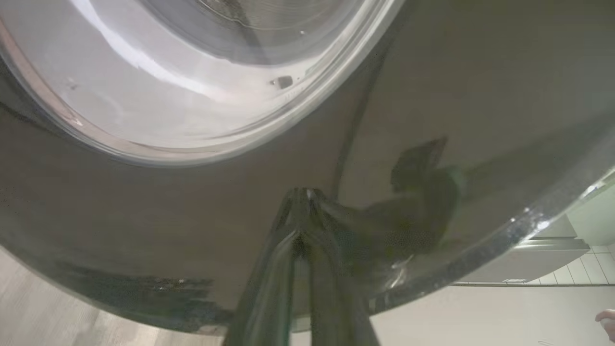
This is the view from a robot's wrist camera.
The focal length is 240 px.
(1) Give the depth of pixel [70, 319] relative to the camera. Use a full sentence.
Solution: Seen from the camera, pixel [70, 319] lies at a depth of 47.5 centimetres.
